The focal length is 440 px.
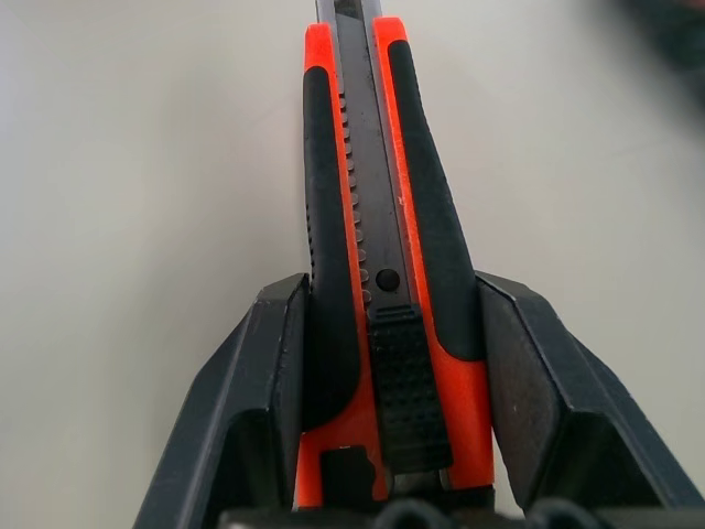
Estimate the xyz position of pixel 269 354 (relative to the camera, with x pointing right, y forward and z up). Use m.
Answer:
(-0.013, 0.066, -0.013)

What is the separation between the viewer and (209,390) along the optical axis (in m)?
0.064

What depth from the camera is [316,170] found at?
0.335 feet

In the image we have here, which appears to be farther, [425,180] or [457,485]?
[425,180]

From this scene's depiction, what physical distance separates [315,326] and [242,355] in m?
0.021

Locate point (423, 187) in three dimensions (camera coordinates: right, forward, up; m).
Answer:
(0.015, 0.097, 0.017)

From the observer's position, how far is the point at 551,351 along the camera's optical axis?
6.5 centimetres

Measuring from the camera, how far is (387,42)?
0.118m

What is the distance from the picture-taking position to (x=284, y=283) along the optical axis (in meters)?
0.087

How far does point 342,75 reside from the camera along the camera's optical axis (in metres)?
0.119

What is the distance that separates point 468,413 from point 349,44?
102 millimetres

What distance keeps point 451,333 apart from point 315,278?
2.9cm

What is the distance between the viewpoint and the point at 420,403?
0.262ft

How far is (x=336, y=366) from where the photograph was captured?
0.269 feet

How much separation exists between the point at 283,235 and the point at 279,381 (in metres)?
0.060

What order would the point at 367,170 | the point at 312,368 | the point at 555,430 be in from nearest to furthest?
the point at 555,430 → the point at 312,368 → the point at 367,170

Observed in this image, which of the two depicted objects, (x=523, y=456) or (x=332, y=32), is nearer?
(x=523, y=456)

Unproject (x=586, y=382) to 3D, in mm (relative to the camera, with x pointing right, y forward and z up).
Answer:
(33, 61, -17)

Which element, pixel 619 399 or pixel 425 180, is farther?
pixel 425 180

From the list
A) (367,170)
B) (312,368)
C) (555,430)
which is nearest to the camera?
(555,430)

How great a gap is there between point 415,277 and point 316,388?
2.9cm

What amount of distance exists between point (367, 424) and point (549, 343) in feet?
0.114

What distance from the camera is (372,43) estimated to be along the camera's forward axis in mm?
120
